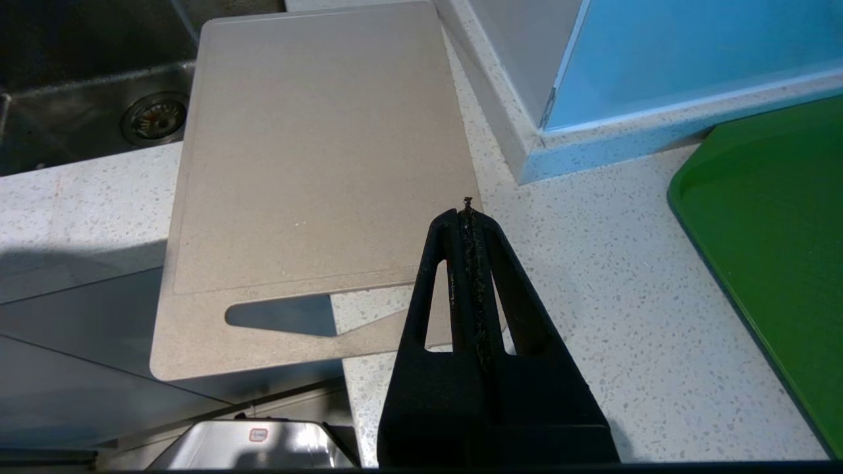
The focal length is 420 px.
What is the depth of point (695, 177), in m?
0.335
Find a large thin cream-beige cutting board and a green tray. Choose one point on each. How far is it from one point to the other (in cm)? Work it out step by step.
Large thin cream-beige cutting board: at (326, 166), depth ≈ 35.5 cm
Green tray: at (756, 186), depth ≈ 34.1 cm
Gap across the image ≈ 35.6 cm
Depth gap = 35.5 - 34.1 = 1.4 cm
Total distance = √(gap across the image² + depth gap²) = √(35.6² + 1.4²) = 35.6 cm
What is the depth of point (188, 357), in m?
0.286
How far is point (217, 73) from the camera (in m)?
0.409
